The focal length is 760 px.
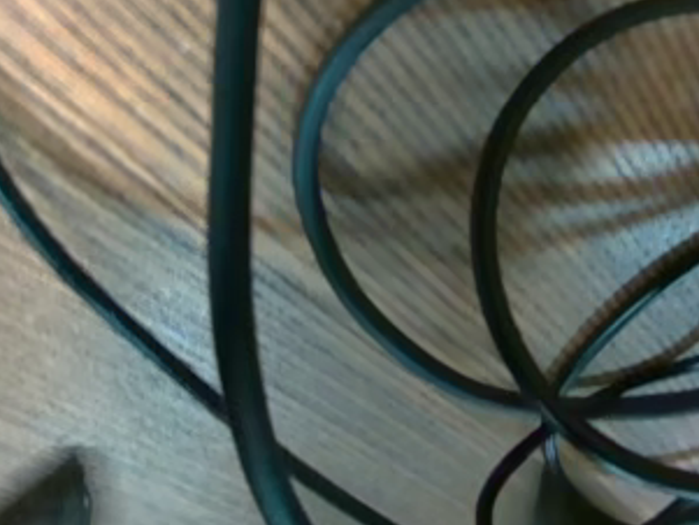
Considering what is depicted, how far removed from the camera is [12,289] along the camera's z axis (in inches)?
5.24

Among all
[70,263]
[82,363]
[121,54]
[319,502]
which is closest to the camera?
[121,54]

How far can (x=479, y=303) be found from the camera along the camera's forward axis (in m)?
0.153

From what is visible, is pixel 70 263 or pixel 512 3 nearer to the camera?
pixel 512 3

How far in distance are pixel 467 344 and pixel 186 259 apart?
0.064m

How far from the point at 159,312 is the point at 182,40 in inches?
2.25

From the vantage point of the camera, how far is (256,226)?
13.1 centimetres

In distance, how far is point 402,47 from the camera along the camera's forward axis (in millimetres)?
111

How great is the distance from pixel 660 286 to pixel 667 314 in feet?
0.047

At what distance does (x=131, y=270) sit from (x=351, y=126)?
0.048m

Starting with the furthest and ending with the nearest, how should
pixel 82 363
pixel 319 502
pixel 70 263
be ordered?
pixel 319 502
pixel 82 363
pixel 70 263

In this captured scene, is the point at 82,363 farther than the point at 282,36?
Yes

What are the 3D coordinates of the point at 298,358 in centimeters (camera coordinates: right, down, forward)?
(-1.1, 2.0, 15.8)

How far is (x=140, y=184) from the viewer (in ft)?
0.398

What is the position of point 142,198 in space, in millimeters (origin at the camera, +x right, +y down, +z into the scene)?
(-34, -11, 124)

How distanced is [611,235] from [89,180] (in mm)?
96

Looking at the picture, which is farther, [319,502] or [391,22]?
[319,502]

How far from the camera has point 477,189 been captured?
5.09 inches

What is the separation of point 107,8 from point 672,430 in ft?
0.564

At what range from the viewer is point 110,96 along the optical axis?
0.110 m

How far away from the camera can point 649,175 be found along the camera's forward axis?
0.447ft

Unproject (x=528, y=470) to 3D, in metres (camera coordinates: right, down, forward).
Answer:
(0.047, 0.055, 0.203)

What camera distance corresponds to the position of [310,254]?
0.137 metres
